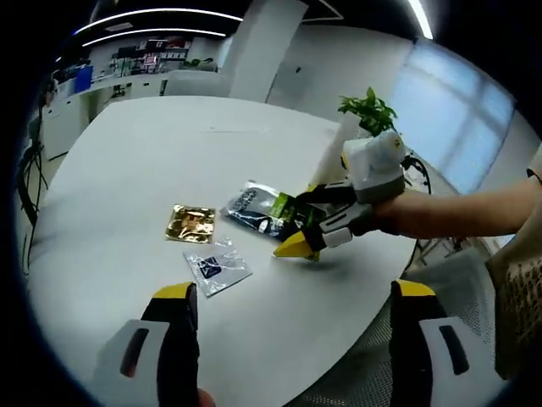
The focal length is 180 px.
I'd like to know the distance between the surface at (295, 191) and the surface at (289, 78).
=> approx 324.0 centimeters
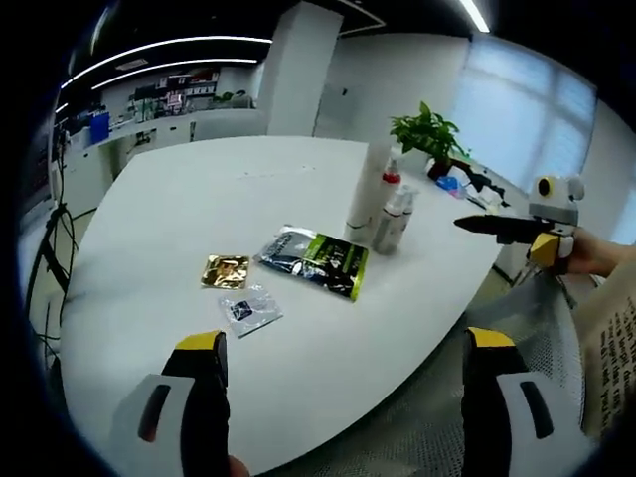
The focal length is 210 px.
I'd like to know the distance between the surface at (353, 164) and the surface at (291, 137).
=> approx 48.4 centimeters
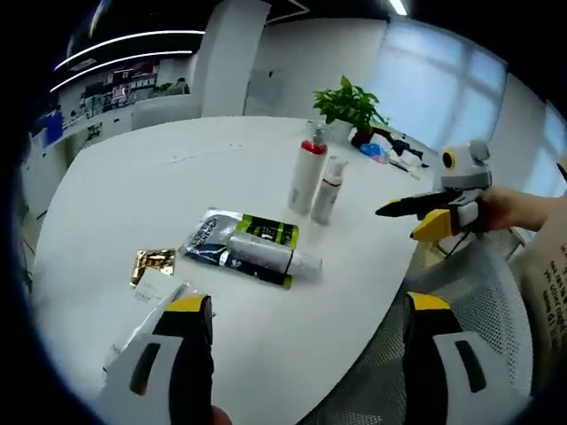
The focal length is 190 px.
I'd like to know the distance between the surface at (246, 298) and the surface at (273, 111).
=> approx 314.9 centimeters
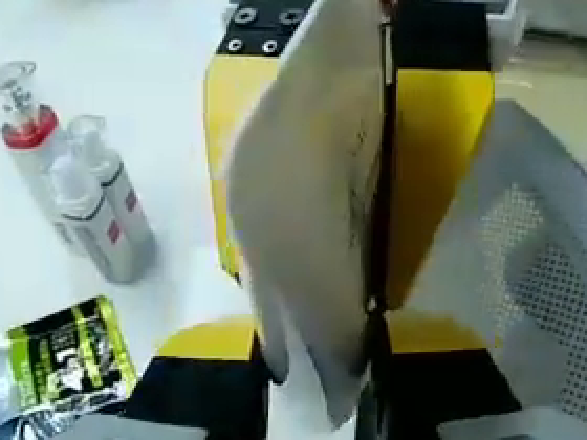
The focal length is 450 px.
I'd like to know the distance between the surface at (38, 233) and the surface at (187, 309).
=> approx 17.3 centimeters
